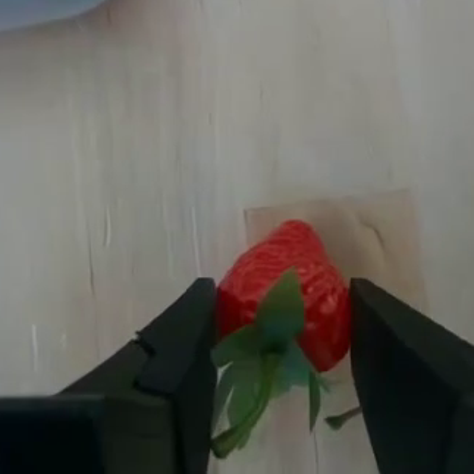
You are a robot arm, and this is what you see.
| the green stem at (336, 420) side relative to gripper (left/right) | right |
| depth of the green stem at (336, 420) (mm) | 122 |
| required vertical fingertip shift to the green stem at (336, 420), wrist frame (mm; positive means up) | -36 |
